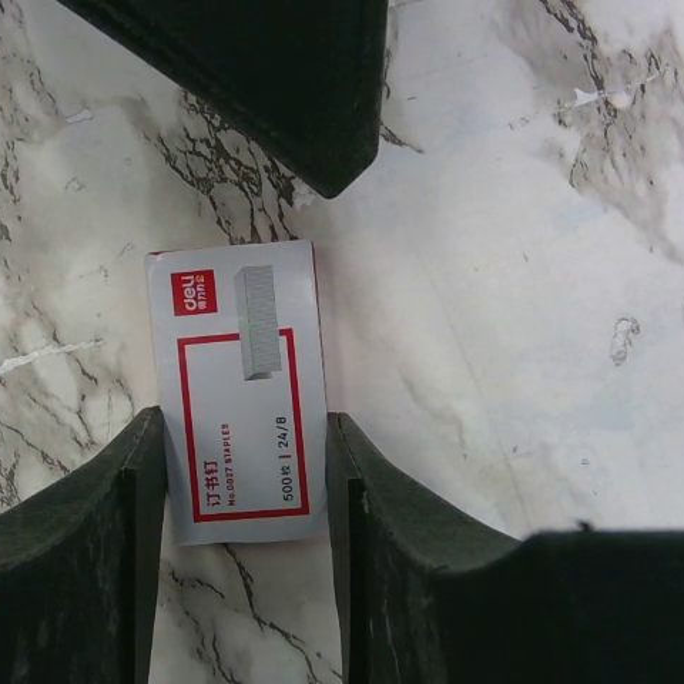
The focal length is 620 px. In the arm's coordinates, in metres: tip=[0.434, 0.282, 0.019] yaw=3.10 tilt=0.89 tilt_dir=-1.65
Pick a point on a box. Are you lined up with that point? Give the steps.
Box: at (231, 292)
Going straight down, the gripper lands at: (252, 424)
Gap right in the image ≈ -0.004 m
Gap up in the image ≈ 0.031 m
Image right, in the arm's axes = (cos(yaw), sin(yaw)) = (cos(3.10), sin(3.10)) = (-0.999, 0.042)
Image up, in the arm's axes = (-sin(yaw), cos(yaw)) = (-0.042, -0.999)
Move = gap right * image right + gap up * image up = -0.004 * (-0.999, 0.042) + 0.031 * (-0.042, -0.999) = (0.003, -0.031) m
Goal = tip + move = (0.434, 0.282) + (0.003, -0.031) = (0.437, 0.251) m
Distance to move = sqrt(0.003^2 + (-0.031)^2) = 0.031 m
Lined up (within 0.02 m)? 0.031 >= 0.02, so no
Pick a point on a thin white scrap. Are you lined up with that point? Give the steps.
Thin white scrap: at (50, 349)
Going straight down, the gripper lands at: (252, 424)
Gap right in the image ≈ -0.050 m
Gap up in the image ≈ 0.018 m
Image right, in the arm's axes = (cos(yaw), sin(yaw)) = (cos(3.10), sin(3.10)) = (-0.999, 0.042)
Image up, in the arm's axes = (-sin(yaw), cos(yaw)) = (-0.042, -0.999)
Move = gap right * image right + gap up * image up = -0.050 * (-0.999, 0.042) + 0.018 * (-0.042, -0.999) = (0.049, -0.020) m
Goal = tip + move = (0.434, 0.282) + (0.049, -0.020) = (0.483, 0.262) m
Distance to move = sqrt(0.049^2 + (-0.020)^2) = 0.053 m
Lined up (within 0.02 m)? 0.053 >= 0.02, so no
